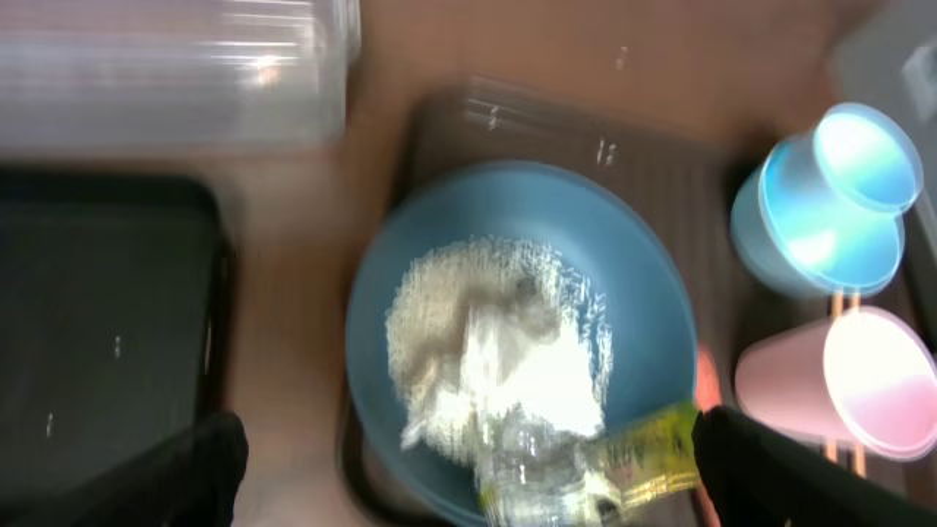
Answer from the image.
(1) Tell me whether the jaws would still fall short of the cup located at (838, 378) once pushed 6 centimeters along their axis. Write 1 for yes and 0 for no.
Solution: 1
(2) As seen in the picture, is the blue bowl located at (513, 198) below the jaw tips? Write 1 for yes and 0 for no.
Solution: 0
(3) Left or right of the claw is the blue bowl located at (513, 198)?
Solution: Right
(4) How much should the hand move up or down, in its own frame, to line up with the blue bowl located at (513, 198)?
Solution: 3.2 centimeters down
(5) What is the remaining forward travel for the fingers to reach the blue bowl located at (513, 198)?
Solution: 24.6 centimeters
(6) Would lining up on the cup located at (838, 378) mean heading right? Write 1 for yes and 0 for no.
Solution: 1
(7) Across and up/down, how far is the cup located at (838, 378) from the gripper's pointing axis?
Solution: 20.3 centimeters right / 10.0 centimeters down
